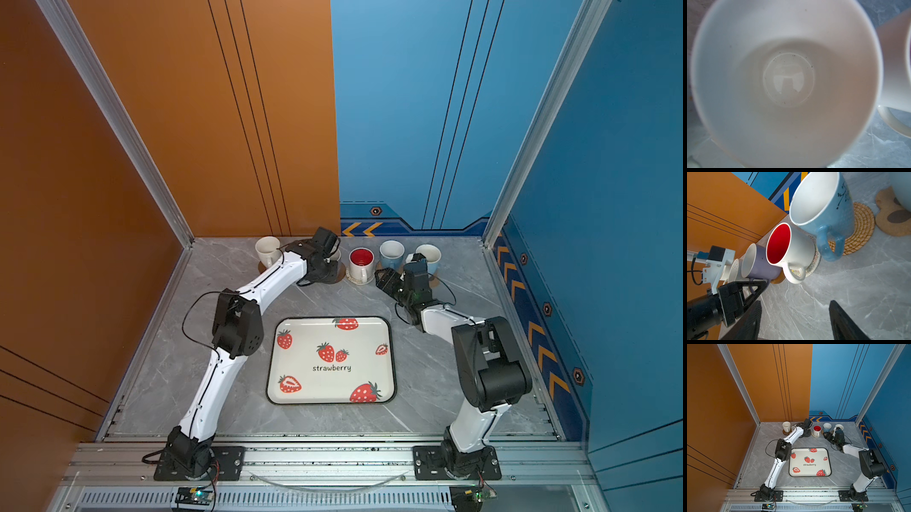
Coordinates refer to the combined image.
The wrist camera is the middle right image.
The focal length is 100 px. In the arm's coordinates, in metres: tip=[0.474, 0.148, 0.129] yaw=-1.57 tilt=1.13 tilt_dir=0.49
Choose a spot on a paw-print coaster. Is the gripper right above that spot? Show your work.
Paw-print coaster: at (903, 230)
Where the gripper would land: (842, 303)
Offset right in the picture ≈ 0.102 m
Offset up in the picture ≈ 0.084 m
Picture right, in the arm's axes = (cos(yaw), sin(yaw)) = (cos(-1.57), sin(-1.57)) = (0.001, -1.000)
Picture up, in the arm's axes = (-sin(yaw), cos(yaw)) = (1.000, 0.001)
Move = offset right × picture right + offset up × picture up = 0.102 × (0.001, -1.000) + 0.084 × (1.000, 0.001) = (0.084, -0.102) m
Goal = tip + move = (0.474, 0.148) + (0.084, -0.102) = (0.558, 0.046) m
Length of the move = √(0.084² + (-0.102)²) = 0.132 m
Lined up (within 0.02 m)? 0.132 ≥ 0.02, so no
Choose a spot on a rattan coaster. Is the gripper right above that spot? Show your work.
Rattan coaster: at (863, 224)
Where the gripper would land: (842, 303)
Offset right in the picture ≈ 0.063 m
Offset up in the picture ≈ 0.117 m
Picture right, in the arm's axes = (cos(yaw), sin(yaw)) = (cos(-1.57), sin(-1.57)) = (0.001, -1.000)
Picture up, in the arm's axes = (-sin(yaw), cos(yaw)) = (1.000, 0.001)
Move = offset right × picture right + offset up × picture up = 0.063 × (0.001, -1.000) + 0.117 × (1.000, 0.001) = (0.117, -0.063) m
Goal = tip + move = (0.474, 0.148) + (0.117, -0.063) = (0.591, 0.085) m
Length of the move = √(0.117² + (-0.063)²) = 0.133 m
Lined up (within 0.02 m)? 0.133 ≥ 0.02, so no
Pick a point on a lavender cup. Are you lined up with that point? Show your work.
Lavender cup: at (759, 264)
Where the gripper would land: (842, 303)
Offset right in the picture ≈ -0.148 m
Offset up in the picture ≈ 0.077 m
Picture right, in the arm's axes = (cos(yaw), sin(yaw)) = (cos(-1.57), sin(-1.57)) = (0.001, -1.000)
Picture up, in the arm's axes = (-sin(yaw), cos(yaw)) = (1.000, 0.001)
Move = offset right × picture right + offset up × picture up = -0.148 × (0.001, -1.000) + 0.077 × (1.000, 0.001) = (0.077, 0.148) m
Goal = tip + move = (0.474, 0.148) + (0.077, 0.148) = (0.551, 0.296) m
Length of the move = √(0.077² + 0.148²) = 0.167 m
Lined up (within 0.02 m)? 0.167 ≥ 0.02, so no
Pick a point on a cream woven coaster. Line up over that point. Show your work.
Cream woven coaster: at (816, 258)
Where the gripper would land: (842, 303)
Offset right in the picture ≈ -0.040 m
Offset up in the picture ≈ 0.084 m
Picture right, in the arm's axes = (cos(yaw), sin(yaw)) = (cos(-1.57), sin(-1.57)) = (0.001, -1.000)
Picture up, in the arm's axes = (-sin(yaw), cos(yaw)) = (1.000, 0.001)
Move = offset right × picture right + offset up × picture up = -0.040 × (0.001, -1.000) + 0.084 × (1.000, 0.001) = (0.084, 0.040) m
Goal = tip + move = (0.474, 0.148) + (0.084, 0.040) = (0.558, 0.188) m
Length of the move = √(0.084² + 0.040²) = 0.093 m
Lined up before the move (within 0.02 m)? 0.093 ≥ 0.02, so no
